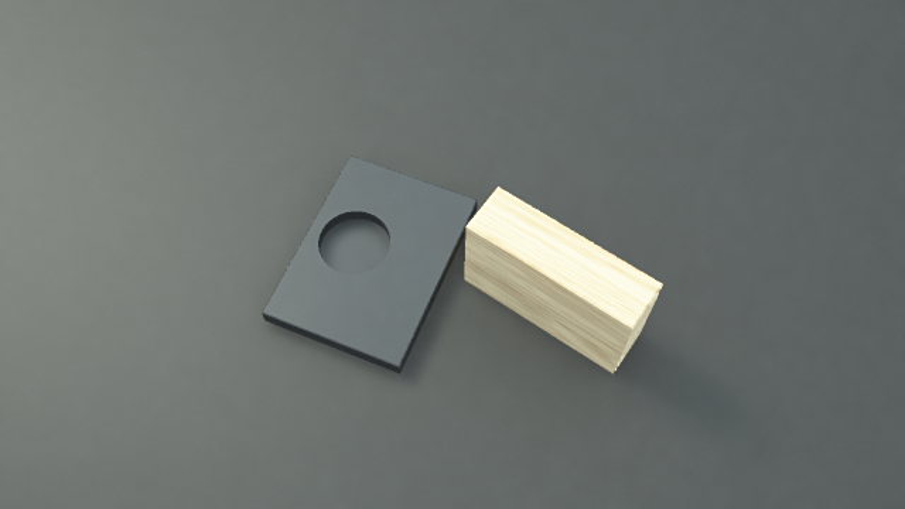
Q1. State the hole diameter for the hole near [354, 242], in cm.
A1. 3.2

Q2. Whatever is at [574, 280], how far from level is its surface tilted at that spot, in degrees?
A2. 1

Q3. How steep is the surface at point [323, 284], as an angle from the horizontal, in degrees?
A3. 0

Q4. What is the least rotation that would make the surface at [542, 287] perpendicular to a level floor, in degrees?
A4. 0

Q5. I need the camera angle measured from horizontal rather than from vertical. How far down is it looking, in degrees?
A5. 62

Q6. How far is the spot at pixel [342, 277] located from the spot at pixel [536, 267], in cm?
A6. 9.2

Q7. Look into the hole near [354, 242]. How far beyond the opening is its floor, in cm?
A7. 0.7

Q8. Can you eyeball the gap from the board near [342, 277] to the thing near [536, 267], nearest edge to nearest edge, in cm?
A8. 0.8

